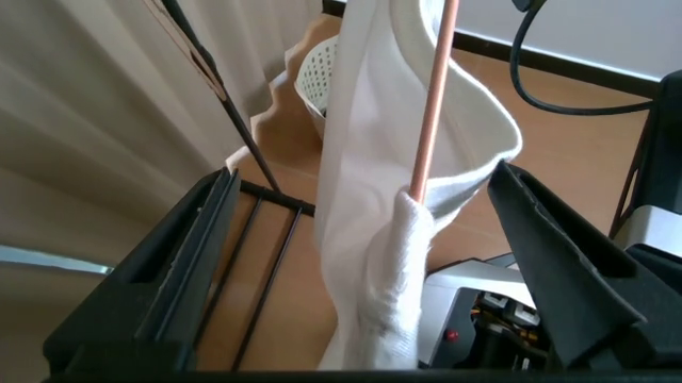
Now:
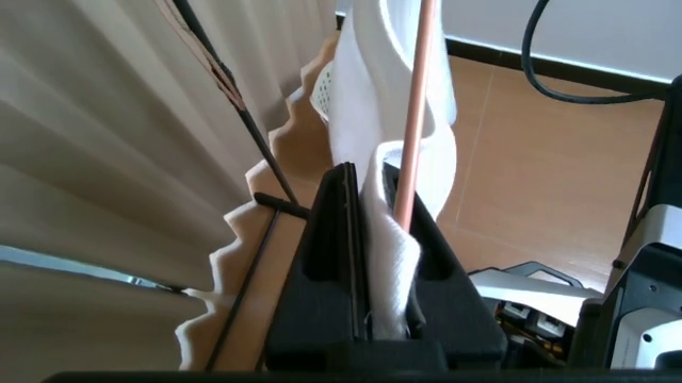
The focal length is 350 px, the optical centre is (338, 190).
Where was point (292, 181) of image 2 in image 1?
[274, 168]
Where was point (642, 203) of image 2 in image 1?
[627, 202]
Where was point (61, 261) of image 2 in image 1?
[27, 253]
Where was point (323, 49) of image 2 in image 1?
[308, 32]
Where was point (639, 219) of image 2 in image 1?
[625, 219]
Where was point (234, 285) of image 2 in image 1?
[216, 274]
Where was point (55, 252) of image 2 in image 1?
[20, 244]
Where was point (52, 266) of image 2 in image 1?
[17, 259]
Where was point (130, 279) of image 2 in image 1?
[104, 269]
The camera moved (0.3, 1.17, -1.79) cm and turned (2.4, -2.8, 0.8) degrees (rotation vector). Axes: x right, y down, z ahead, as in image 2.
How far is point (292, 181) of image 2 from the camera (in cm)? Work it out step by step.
In image 1: (274, 168)
Lens distortion: small
Without the rotation = (274, 168) rotated by (-2.4, 2.8, -0.8) degrees = (291, 184)
Shift in y = 184 - 181 = 3 px, too small to triangulate
Estimated depth: about 144.4 cm
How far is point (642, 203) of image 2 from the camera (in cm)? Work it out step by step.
In image 1: (627, 202)
Lens distortion: small
Without the rotation = (627, 202) rotated by (-2.4, 2.8, -0.8) degrees = (658, 213)
Shift in x = 658 - 642 = 16 px
Pixels from centre = 658 - 338 = 320 px
Depth = (focal length * move right - pixels from centre * move ahead) / shift = (350 * 0.3 - 320 * (-1.79)) / 16 = (105 - (-572.8)) / 16 = 677.8 / 16 = 42.4 cm
